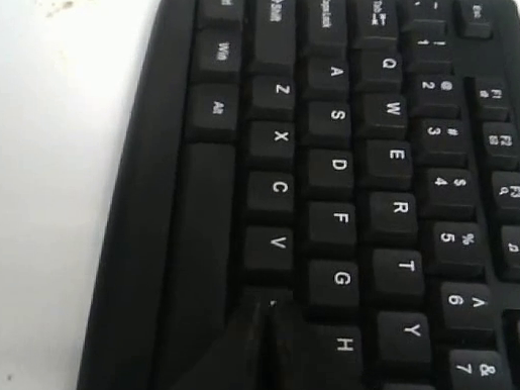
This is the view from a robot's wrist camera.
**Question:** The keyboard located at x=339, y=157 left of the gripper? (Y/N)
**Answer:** N

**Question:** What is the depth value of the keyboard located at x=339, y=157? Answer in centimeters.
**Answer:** Approximately 16.2 cm.

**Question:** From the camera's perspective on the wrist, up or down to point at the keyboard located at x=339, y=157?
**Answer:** It's up.

